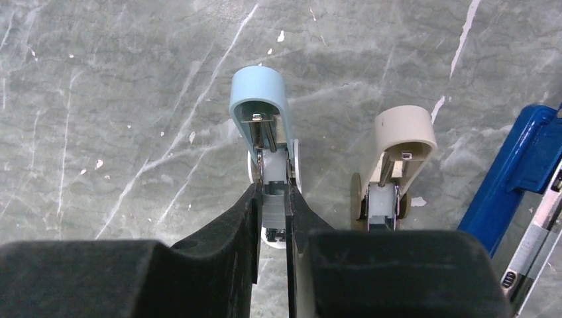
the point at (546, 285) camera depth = 17.0 cm.
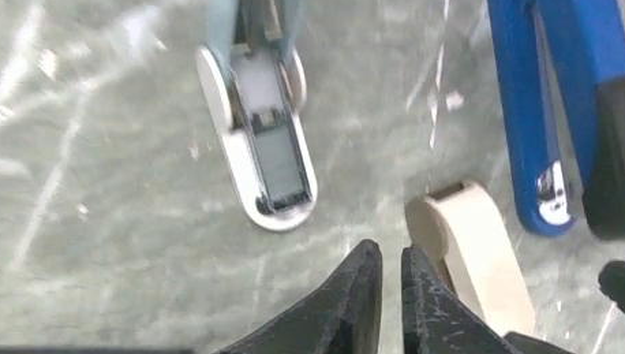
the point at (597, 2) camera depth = 20.6 cm.
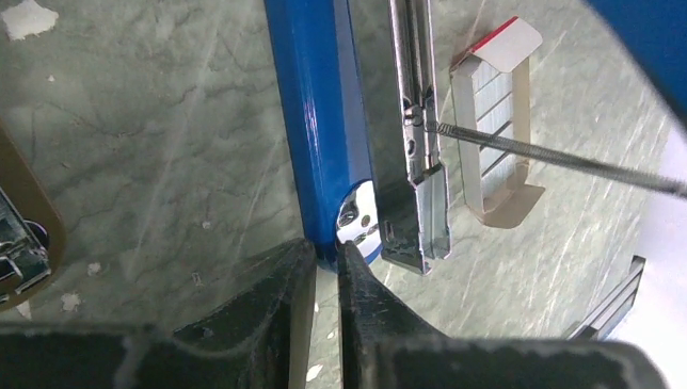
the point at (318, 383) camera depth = 17.8 cm.
